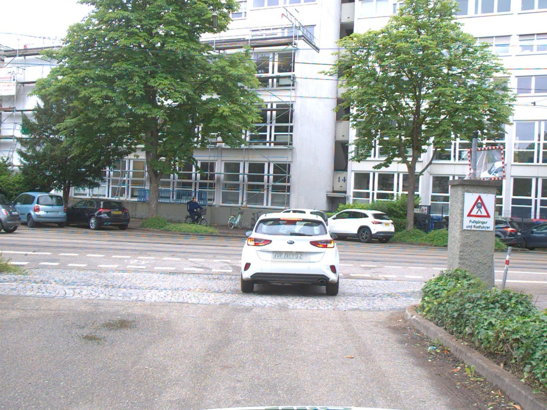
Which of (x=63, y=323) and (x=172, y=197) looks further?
(x=172, y=197)

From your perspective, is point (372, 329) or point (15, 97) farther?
point (15, 97)

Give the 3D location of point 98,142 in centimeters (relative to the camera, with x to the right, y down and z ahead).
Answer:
(-944, -324, 2988)

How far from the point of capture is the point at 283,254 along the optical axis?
31.8 ft

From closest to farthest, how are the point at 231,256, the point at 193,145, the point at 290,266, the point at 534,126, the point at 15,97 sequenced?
1. the point at 290,266
2. the point at 231,256
3. the point at 193,145
4. the point at 534,126
5. the point at 15,97

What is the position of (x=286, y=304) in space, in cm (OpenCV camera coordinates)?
(20, 150, 875)

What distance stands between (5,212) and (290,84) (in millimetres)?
20662

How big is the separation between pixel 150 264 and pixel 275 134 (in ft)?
75.1

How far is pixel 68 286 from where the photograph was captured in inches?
378

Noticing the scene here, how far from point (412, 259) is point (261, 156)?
1974cm

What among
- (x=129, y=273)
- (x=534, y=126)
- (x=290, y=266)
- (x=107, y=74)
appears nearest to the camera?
(x=290, y=266)

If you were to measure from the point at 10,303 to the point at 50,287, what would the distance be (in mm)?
1748

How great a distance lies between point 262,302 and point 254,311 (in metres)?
0.93

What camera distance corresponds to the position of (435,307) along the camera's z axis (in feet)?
23.0

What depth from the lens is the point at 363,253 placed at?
19.8 m

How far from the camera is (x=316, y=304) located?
8933 millimetres

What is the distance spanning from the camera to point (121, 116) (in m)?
25.2

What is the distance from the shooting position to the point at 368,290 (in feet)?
37.2

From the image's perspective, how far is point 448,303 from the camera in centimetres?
650

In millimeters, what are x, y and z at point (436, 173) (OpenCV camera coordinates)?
(11993, -2197, 40433)

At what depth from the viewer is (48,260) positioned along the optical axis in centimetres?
1419

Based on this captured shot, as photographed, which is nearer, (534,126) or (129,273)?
(129,273)

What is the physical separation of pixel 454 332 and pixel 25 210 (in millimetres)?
18727
